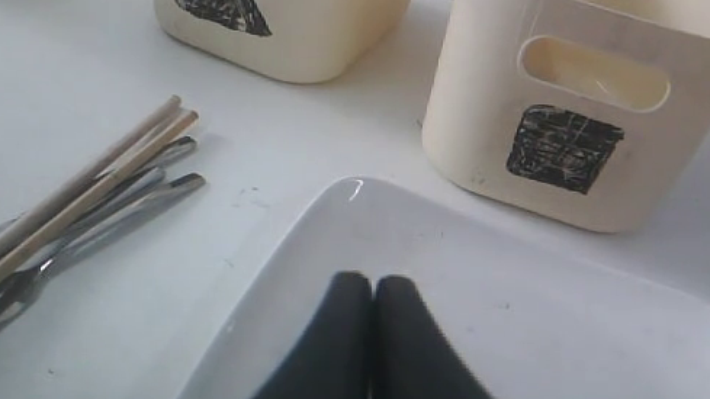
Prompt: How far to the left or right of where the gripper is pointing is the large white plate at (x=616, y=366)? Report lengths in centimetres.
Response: Right: 12.4 centimetres.

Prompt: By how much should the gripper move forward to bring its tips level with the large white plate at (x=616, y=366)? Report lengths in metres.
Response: 0.196 metres.

